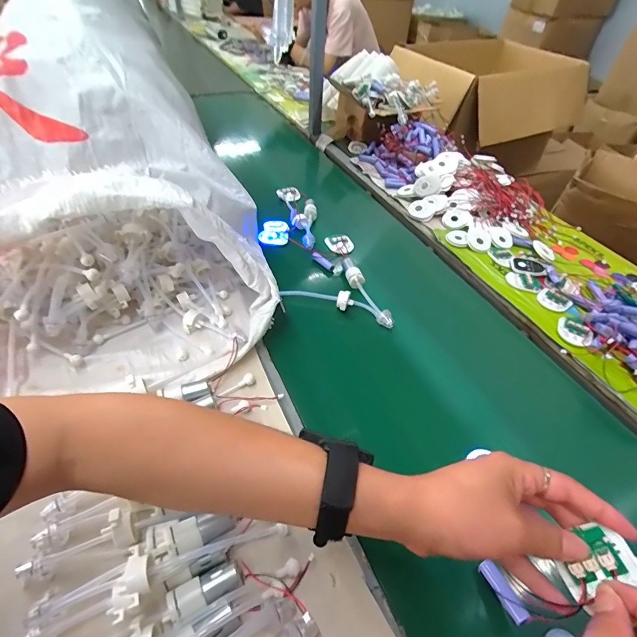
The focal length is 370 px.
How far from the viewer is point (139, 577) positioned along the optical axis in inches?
11.30

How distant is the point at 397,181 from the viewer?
0.944 m

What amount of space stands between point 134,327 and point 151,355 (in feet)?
0.215

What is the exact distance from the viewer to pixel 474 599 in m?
0.338

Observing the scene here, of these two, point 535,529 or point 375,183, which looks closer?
point 535,529

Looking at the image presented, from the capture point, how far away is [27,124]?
596mm

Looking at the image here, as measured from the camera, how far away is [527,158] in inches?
78.05

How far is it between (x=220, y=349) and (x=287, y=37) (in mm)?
380

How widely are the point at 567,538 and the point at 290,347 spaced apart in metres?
0.402

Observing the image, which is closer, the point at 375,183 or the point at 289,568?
the point at 289,568

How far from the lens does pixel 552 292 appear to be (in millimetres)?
657

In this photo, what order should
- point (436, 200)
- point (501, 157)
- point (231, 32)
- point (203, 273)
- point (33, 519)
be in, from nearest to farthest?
point (33, 519), point (203, 273), point (436, 200), point (501, 157), point (231, 32)

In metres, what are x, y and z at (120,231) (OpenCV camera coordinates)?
(-0.280, -0.122, 0.528)

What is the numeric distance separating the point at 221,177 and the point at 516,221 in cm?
62.5

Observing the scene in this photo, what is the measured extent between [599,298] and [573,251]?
0.177 m

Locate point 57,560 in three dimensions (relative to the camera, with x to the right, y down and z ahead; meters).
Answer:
(-0.228, 0.211, 0.325)

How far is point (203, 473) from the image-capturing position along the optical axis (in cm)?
25.6

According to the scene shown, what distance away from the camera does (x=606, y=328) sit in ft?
1.849

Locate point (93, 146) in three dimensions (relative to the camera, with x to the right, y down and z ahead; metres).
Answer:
(-0.354, -0.271, 0.588)

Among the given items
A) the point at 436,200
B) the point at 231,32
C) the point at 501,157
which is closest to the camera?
the point at 436,200

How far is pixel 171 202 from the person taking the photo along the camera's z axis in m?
0.404

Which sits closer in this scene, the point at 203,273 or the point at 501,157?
the point at 203,273

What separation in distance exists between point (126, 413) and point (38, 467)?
5.6 centimetres
